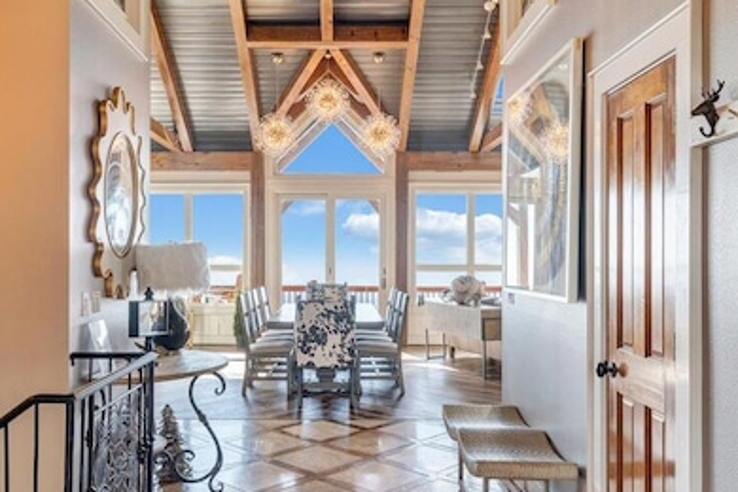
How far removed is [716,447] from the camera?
1753mm

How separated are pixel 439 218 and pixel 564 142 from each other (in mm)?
6191

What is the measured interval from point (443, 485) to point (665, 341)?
2023 millimetres

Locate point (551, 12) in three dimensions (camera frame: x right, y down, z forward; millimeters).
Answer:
(897, -1152, 3150)

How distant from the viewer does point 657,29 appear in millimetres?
2063

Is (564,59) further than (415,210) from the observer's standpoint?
No

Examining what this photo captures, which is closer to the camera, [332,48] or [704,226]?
[704,226]

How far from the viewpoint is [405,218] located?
891cm

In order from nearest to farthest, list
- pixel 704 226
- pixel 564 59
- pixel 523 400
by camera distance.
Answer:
pixel 704 226 < pixel 564 59 < pixel 523 400

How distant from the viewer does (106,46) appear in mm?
3279

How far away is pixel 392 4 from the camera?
684 cm

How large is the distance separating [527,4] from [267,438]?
11.2 feet

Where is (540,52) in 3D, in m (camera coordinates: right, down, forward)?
(0.91, -1.03, 3.40)

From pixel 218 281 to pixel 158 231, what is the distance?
3.80 feet

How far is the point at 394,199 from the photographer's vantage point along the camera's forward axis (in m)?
8.87

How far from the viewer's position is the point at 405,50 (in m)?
7.30

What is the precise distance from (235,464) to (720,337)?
3155 millimetres

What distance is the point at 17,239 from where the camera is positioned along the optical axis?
2754mm

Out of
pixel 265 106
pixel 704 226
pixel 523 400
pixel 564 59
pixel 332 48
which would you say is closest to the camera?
pixel 704 226

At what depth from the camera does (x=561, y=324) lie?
3000 mm

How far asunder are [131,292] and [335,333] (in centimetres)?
225

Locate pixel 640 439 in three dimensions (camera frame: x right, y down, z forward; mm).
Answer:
(967, 694, 2256)

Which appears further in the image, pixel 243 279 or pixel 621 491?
pixel 243 279
